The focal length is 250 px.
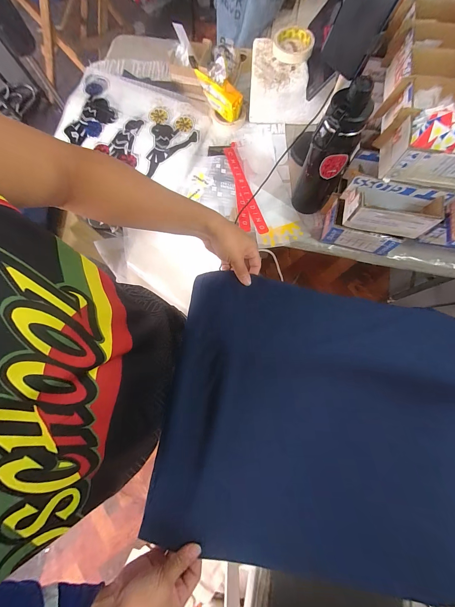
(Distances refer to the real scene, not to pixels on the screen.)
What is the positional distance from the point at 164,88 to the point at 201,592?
1949 millimetres

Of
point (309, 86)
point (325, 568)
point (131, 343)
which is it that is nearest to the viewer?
point (131, 343)

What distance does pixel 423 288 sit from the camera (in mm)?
896

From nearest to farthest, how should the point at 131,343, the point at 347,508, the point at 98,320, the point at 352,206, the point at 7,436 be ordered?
the point at 7,436 < the point at 98,320 < the point at 131,343 < the point at 347,508 < the point at 352,206

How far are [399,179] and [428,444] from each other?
0.458 meters

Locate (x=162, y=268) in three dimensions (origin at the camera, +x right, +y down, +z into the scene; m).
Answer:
(-0.284, -0.154, 1.085)

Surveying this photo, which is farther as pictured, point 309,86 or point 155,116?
point 155,116

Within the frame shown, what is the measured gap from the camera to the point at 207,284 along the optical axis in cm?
45.8

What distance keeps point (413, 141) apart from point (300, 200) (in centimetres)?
24.7

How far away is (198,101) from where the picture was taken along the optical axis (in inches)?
28.98

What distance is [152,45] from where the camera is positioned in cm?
80.9

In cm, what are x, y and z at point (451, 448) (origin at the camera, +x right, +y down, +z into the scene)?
(35.8, 23.2, 39.4)

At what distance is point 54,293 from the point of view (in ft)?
0.628

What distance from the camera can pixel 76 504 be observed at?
24.3cm

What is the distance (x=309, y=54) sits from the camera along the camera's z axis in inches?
23.74

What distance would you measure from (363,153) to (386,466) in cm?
56.9

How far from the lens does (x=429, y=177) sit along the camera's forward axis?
1.413ft

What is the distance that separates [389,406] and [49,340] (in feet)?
1.625

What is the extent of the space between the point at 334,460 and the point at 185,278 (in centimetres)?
86.2

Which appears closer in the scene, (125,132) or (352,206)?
(352,206)

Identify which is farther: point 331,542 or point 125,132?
point 125,132

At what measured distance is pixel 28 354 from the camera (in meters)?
0.172

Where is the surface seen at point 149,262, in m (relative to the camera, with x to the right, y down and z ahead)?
(-0.339, -0.178, 1.070)
